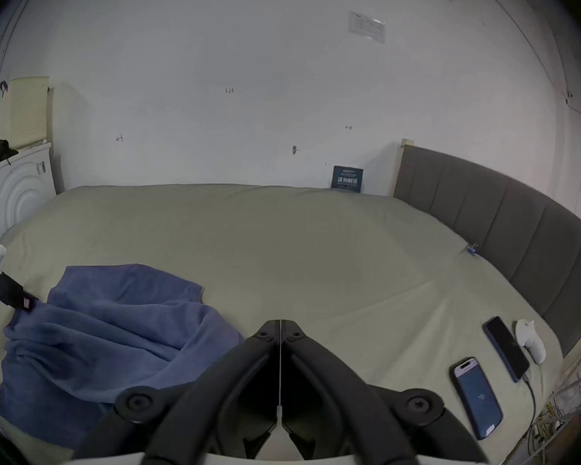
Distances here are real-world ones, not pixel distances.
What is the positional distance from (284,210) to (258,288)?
366 millimetres

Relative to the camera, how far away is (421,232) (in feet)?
1.92

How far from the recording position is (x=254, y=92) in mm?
802

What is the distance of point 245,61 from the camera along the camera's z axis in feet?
2.35

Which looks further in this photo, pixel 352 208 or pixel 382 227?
pixel 352 208

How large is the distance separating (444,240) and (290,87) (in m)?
0.92

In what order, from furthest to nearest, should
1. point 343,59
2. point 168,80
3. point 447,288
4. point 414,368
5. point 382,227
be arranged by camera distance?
1. point 343,59
2. point 168,80
3. point 382,227
4. point 447,288
5. point 414,368

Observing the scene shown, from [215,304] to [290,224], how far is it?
0.33m

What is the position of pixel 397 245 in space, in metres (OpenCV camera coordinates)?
(0.298, 0.037, 0.515)

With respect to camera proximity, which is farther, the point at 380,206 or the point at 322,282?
the point at 380,206

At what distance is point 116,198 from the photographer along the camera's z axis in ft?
2.17

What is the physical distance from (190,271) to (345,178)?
3.090 ft

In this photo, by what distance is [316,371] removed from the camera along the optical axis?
0.06m

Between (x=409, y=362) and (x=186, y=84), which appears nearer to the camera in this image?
(x=409, y=362)

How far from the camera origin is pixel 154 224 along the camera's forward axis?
0.49 meters

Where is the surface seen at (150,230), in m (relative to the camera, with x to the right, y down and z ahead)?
(-0.380, -0.006, 0.463)

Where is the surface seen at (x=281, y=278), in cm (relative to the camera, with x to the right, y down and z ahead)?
(-1.7, 8.7, 37.1)

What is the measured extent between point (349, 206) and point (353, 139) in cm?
44.6

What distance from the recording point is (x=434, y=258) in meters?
0.46

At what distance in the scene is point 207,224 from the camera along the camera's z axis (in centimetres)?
53.0

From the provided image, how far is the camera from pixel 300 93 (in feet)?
2.72

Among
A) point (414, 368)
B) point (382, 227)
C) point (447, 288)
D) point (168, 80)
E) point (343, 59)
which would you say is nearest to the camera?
point (414, 368)

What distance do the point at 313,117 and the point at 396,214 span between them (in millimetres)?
605
